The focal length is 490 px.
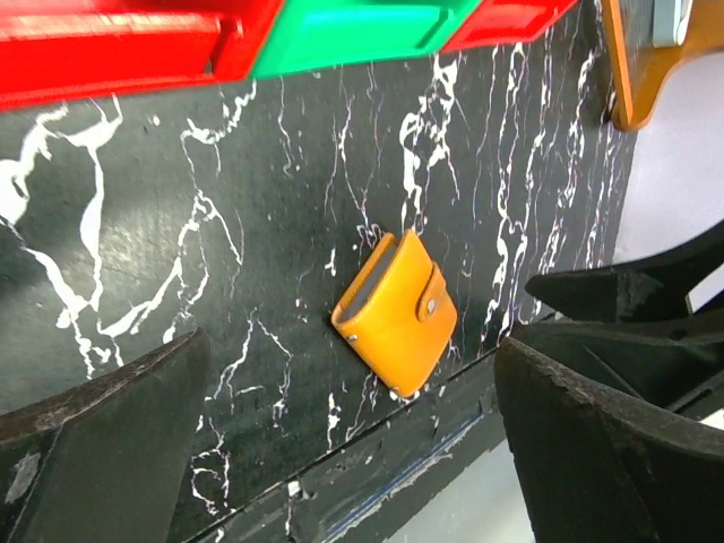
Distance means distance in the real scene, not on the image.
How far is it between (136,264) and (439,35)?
177mm

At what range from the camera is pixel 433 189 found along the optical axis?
0.34m

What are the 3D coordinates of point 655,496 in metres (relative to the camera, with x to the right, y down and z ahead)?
(0.041, 0.031, 0.067)

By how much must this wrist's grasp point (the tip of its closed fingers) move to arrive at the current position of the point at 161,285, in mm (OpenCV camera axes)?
(-81, -13, 57)

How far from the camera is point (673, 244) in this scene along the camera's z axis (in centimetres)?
71.9

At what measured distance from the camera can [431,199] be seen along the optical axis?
1.119ft

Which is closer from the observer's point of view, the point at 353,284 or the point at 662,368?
the point at 662,368

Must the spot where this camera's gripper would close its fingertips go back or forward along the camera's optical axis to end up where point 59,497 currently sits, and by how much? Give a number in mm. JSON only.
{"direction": "back", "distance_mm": 77}

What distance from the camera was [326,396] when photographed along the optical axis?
1.003ft

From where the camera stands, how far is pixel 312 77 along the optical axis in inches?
9.47

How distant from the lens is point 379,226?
0.31 metres

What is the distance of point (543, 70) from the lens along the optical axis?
0.42 metres

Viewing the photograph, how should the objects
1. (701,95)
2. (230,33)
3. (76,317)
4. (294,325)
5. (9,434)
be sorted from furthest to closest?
(701,95), (294,325), (76,317), (230,33), (9,434)

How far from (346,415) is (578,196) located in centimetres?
39.3

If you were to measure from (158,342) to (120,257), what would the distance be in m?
0.04

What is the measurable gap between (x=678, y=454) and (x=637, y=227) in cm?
78.4

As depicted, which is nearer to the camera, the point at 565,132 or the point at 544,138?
the point at 544,138

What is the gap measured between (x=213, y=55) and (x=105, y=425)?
122 millimetres

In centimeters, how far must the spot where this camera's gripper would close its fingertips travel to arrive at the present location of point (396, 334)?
16.9

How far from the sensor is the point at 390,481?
39.9 cm

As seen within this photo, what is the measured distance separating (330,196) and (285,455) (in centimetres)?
15.5

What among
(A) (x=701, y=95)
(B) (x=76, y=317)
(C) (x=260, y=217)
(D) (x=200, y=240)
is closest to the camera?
(B) (x=76, y=317)

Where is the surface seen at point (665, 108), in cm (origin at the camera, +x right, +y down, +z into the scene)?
(42.5, -22.9, 68.5)

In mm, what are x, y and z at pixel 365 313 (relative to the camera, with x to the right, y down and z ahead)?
(2, 25, 287)

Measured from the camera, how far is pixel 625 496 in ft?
0.24

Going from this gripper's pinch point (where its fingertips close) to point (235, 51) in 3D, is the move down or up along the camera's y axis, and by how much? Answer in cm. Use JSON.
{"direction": "up", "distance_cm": 9.1}

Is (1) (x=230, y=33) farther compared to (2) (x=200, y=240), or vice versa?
(2) (x=200, y=240)
